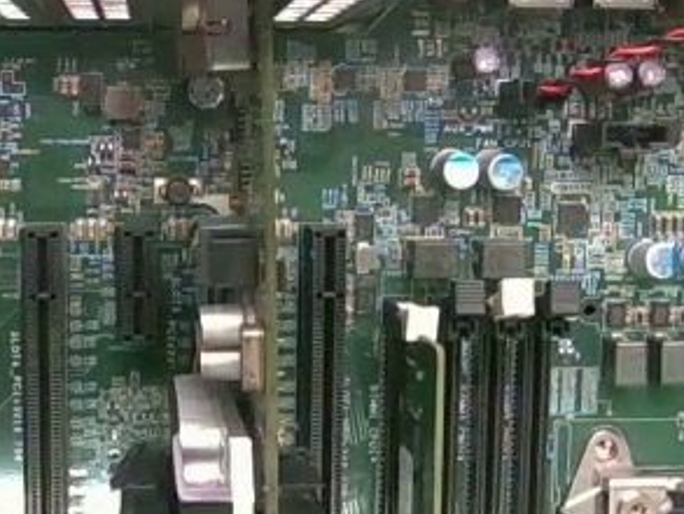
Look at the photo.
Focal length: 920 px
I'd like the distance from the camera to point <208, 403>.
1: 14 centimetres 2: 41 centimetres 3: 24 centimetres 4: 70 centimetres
1
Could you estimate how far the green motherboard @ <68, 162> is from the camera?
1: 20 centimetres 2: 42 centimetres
1
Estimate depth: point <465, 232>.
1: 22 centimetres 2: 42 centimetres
1
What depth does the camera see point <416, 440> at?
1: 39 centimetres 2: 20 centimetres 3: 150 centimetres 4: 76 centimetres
2
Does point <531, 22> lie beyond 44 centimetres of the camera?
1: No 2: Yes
1
